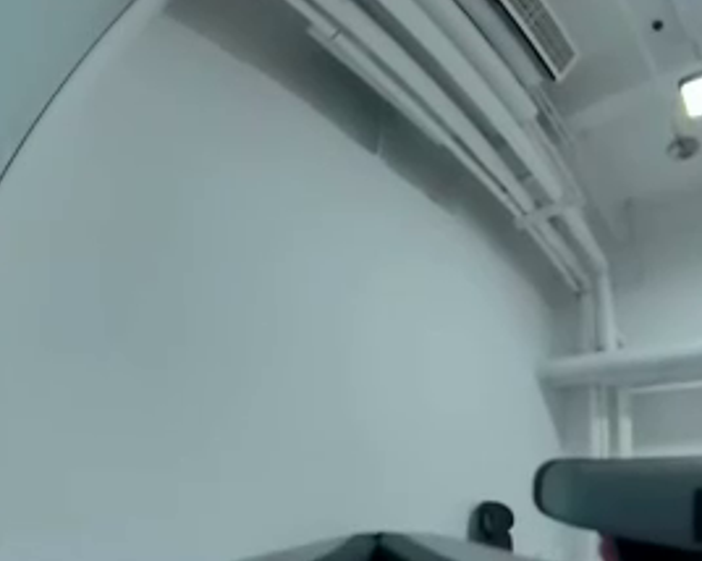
Question: Is the point at (x=572, y=197) more distant from the camera than 0.9 m?
A. Yes B. No
Answer: A.

Question: is the point at (x=258, y=491) closer than 0.6 m to the camera
A. No B. Yes
Answer: A.

Question: Find the difference in distance from the camera, the point at (x=609, y=32) versus the point at (x=182, y=512).
A. 1.66 m B. 0.45 m C. 0.87 m D. 3.20 m
Answer: C.

Question: From this vantage point, how far off is the point at (x=700, y=399)?
A. 1.20 m B. 4.34 m C. 8.28 m D. 2.28 m
Answer: D.

Question: The point at (x=77, y=394) and the point at (x=407, y=142): which one is nearer to the camera?
A. the point at (x=407, y=142) B. the point at (x=77, y=394)
Answer: B.

